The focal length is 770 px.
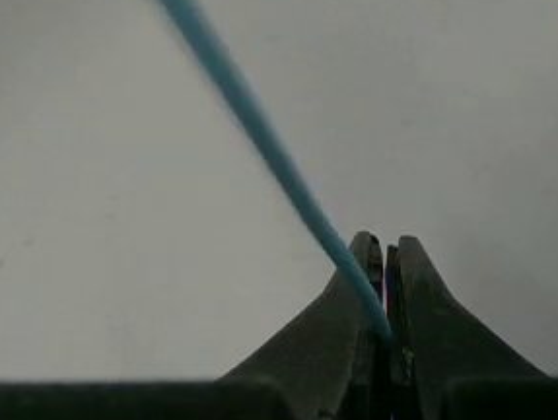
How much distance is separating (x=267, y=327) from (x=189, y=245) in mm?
57

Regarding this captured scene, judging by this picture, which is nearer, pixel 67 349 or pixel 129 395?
pixel 129 395

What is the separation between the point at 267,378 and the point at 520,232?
15.5 centimetres

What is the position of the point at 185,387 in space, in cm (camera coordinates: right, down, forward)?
(-0.4, 0.8, 3.7)

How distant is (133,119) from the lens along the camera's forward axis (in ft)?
1.190

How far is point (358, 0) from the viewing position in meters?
0.295

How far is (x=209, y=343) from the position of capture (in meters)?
0.285

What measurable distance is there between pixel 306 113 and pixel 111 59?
142 millimetres

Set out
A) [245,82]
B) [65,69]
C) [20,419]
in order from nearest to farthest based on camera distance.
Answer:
[20,419] < [245,82] < [65,69]

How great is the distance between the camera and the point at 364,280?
117mm

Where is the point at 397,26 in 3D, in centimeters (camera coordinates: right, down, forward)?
(4.4, -6.8, 27.7)

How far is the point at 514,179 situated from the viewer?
0.742 feet

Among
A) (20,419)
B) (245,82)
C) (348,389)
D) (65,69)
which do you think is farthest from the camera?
(65,69)

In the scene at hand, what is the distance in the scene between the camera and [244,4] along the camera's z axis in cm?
34.1

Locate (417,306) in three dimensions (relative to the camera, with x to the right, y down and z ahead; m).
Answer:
(0.019, 0.013, 0.105)

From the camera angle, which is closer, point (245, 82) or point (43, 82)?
point (245, 82)

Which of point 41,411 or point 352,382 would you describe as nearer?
point 41,411

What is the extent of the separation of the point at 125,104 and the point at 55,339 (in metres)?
0.109

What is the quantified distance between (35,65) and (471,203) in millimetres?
293

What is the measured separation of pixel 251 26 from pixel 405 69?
90 millimetres

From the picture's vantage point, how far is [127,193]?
0.346m

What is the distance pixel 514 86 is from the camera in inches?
9.31

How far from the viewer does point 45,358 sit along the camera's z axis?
341 mm
